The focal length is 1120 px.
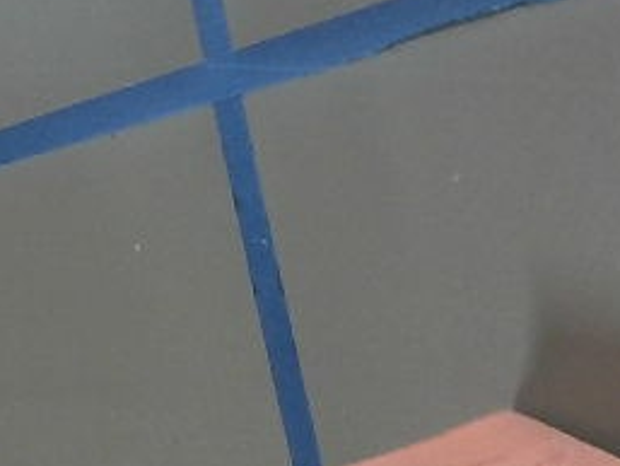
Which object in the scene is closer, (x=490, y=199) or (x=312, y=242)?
(x=490, y=199)

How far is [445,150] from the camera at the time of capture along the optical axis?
0.733 feet

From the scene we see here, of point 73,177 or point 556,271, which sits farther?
point 73,177

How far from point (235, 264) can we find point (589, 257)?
0.319ft

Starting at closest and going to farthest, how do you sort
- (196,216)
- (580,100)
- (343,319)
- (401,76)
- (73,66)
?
(580,100) → (401,76) → (343,319) → (196,216) → (73,66)

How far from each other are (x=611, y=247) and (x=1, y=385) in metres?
0.21

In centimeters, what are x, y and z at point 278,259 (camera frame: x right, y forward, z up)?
(-0.7, 26.2, -0.6)

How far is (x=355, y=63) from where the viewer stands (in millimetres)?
236

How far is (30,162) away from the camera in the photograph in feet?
1.06

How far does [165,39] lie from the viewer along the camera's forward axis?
27.7 centimetres

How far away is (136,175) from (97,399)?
6.7 centimetres

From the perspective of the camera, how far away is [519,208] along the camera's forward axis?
0.21 meters

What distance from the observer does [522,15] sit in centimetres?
20.6

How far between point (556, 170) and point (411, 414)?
0.217 ft

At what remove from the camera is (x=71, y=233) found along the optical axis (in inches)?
12.43

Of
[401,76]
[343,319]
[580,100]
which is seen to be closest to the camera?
[580,100]

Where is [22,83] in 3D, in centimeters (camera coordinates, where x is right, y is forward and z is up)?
(-7.8, 32.0, 4.1)

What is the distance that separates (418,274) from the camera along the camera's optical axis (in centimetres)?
23.4

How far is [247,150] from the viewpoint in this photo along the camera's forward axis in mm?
263

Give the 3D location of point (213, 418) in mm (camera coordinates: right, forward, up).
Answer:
(-23, 287, -46)

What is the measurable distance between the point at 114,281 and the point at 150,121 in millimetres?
47

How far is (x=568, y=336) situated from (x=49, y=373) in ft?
0.57

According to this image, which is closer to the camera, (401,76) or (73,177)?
(401,76)
